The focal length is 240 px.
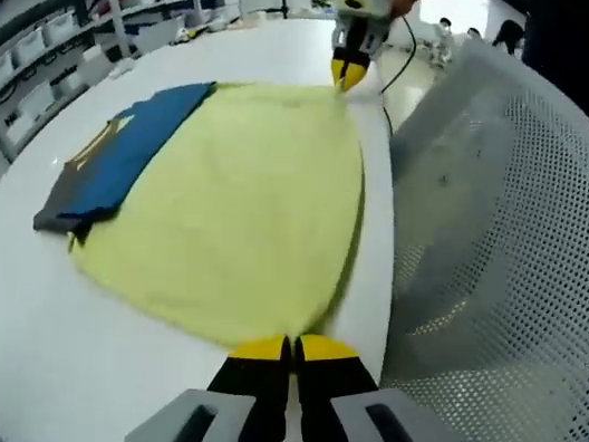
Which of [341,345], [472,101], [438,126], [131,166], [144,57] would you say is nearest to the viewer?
[341,345]

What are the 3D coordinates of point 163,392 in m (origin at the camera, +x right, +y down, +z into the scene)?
(-0.080, 0.103, 0.099)

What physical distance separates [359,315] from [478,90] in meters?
0.215

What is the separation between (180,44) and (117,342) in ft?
4.463

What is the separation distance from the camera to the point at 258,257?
156mm

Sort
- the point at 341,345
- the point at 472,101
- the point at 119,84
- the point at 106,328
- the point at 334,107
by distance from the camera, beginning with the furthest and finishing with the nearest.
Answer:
the point at 119,84, the point at 334,107, the point at 472,101, the point at 106,328, the point at 341,345

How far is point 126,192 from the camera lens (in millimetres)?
194

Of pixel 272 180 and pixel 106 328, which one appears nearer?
pixel 106 328

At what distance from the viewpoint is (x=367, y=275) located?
151mm

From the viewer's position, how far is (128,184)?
0.200m

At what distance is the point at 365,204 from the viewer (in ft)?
0.611

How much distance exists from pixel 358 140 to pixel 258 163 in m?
0.110

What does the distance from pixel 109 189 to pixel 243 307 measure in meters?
0.195

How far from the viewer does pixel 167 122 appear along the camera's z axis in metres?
0.275

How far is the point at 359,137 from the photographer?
0.241m

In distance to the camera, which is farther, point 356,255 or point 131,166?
point 131,166

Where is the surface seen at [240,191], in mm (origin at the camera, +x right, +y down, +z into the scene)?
(-45, -25, 193)

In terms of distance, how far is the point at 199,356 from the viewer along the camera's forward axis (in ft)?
0.381

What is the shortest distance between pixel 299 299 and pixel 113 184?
225 millimetres

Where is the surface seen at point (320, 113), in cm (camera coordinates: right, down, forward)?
(3.2, -13.4, 27.2)

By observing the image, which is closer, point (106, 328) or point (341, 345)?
point (341, 345)

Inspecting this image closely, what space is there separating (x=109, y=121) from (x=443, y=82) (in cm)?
51.2

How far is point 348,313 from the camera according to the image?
136 mm
